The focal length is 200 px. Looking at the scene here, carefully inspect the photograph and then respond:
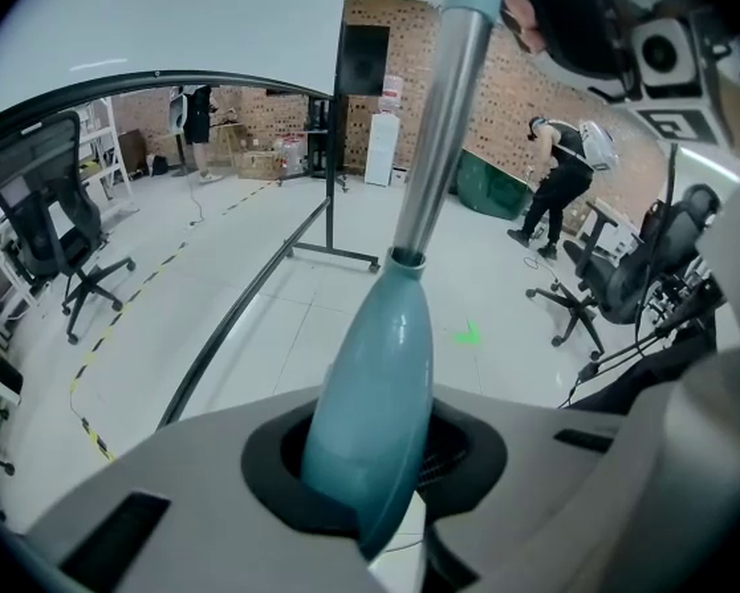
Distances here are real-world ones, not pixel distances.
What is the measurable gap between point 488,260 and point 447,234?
0.412 m

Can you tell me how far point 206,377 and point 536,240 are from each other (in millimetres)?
3071

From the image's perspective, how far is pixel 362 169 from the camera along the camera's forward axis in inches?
96.20

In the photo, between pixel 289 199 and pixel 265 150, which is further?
pixel 265 150

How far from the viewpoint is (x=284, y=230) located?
1306 mm

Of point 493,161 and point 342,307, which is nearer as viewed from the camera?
point 342,307

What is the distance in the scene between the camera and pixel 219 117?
182.6 cm

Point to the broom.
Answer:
(436, 118)

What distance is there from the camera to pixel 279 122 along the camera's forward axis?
200.2cm

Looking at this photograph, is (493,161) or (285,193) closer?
(285,193)

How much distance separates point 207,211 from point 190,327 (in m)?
1.299

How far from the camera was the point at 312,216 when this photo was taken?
2.320 feet

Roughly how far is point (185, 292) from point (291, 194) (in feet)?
4.588

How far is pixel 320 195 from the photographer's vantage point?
1813 millimetres

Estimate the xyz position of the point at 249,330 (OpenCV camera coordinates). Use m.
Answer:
(-0.503, 0.152, 0.763)

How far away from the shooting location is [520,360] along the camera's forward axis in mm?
833

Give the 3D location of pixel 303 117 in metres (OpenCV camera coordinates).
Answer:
(-0.884, -2.346, 1.962)

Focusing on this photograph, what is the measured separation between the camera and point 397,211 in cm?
176.3
